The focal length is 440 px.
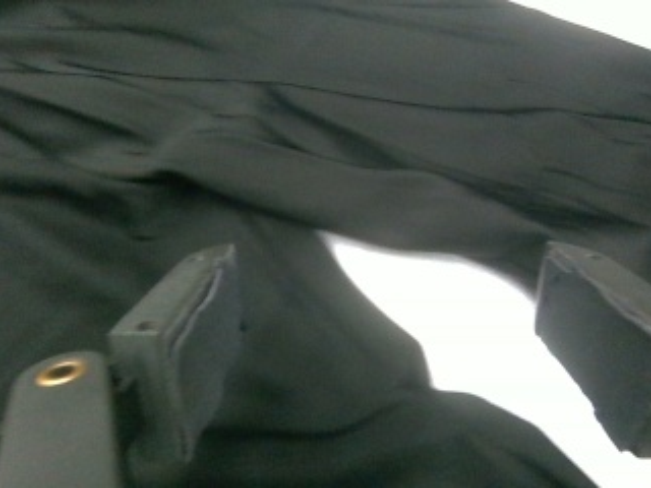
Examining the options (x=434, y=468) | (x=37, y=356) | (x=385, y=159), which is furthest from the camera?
(x=385, y=159)

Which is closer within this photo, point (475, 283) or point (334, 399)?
point (334, 399)

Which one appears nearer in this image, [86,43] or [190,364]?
[190,364]

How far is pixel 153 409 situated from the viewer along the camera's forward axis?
0.065 metres

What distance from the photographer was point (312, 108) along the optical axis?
0.186 m

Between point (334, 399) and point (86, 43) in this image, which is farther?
point (86, 43)

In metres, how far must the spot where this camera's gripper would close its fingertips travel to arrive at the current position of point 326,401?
0.042

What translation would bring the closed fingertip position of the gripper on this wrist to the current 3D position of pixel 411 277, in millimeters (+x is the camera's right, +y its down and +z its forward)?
(15, 4, 39)

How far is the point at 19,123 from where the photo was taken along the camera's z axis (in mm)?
163

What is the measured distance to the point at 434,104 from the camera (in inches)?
7.67

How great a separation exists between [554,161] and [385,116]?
7.5 centimetres

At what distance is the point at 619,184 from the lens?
7.04 inches

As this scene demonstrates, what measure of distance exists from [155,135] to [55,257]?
0.184 ft

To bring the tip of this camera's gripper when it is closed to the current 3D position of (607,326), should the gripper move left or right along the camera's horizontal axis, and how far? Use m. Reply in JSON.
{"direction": "right", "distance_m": 0.033}

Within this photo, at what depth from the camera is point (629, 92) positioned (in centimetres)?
21.4

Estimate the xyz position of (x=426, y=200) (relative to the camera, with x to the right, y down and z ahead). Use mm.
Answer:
(38, -16, 164)

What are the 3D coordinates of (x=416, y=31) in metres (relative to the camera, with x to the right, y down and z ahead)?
(0.046, -0.107, 0.220)

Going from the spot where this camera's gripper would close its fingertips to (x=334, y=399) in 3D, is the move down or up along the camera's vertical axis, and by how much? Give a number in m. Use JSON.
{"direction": "down", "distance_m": 0.037}

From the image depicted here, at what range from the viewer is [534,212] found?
0.557ft

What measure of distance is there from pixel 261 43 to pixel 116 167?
0.092m

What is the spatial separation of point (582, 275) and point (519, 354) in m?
0.072

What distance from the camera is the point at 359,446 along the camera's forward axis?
0.381 ft

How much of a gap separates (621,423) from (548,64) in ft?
0.663

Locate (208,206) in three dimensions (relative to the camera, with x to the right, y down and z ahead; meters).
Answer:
(-0.040, -0.013, 0.153)

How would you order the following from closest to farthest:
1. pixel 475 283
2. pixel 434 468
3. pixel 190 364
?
pixel 190 364, pixel 434 468, pixel 475 283

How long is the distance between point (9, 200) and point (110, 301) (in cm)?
5.0

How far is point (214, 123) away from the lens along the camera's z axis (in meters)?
0.174
